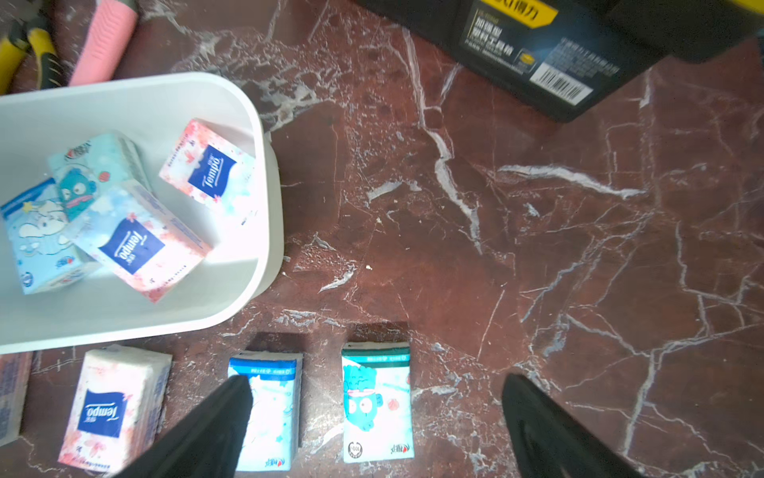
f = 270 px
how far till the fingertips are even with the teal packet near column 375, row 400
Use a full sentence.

The axial distance from the jaws to the teal packet near column 375, row 400 is 6.4 centimetres.

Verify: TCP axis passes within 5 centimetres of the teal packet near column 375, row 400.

no

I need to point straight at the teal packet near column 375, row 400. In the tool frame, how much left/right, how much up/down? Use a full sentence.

To line the gripper up with the teal packet near column 375, row 400 in its own frame, it should move 0.1 centimetres left and 10.3 centimetres down.

